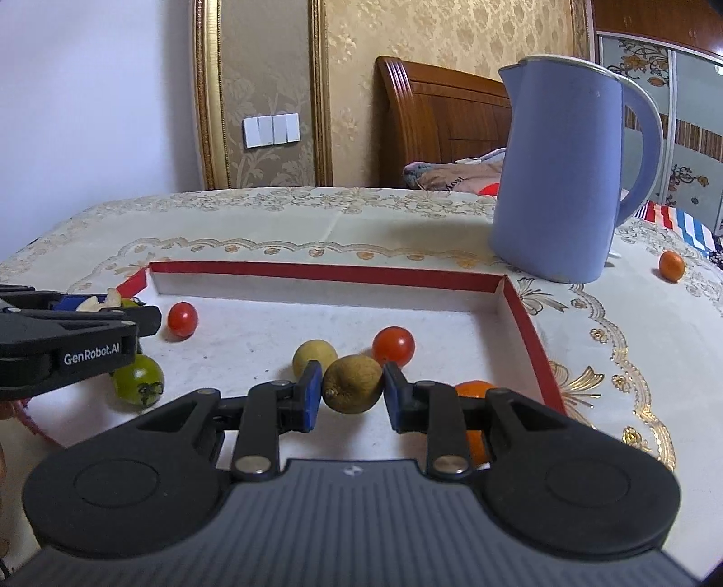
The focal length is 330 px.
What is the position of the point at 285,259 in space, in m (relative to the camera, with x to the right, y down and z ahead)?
(-0.070, -0.028, 0.350)

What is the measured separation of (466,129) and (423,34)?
0.450 m

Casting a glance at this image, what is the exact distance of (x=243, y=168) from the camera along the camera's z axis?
90.6cm

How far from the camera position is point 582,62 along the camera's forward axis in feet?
0.681

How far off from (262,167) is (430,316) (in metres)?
0.848

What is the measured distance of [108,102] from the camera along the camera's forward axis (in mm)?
653

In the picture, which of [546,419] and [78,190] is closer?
[546,419]

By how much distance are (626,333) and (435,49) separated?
4.524 feet

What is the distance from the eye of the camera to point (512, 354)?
0.675 ft

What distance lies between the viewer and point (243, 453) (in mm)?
60

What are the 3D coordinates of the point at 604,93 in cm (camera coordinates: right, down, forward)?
(24.4, -18.6, 21.6)

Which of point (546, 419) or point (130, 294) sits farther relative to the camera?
point (130, 294)

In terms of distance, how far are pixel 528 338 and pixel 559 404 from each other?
59mm

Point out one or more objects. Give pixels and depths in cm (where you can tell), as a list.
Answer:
- small orange fruit (670, 266)
- blue jug (561, 168): 26.6 cm
- brown-green oval fruit (353, 384): 13.0 cm
- tabletop (407, 226): 42.2 cm

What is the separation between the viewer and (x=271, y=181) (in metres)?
0.974

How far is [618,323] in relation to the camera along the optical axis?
232 mm

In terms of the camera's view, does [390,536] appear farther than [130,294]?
No

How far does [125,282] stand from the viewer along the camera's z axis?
24.8 cm
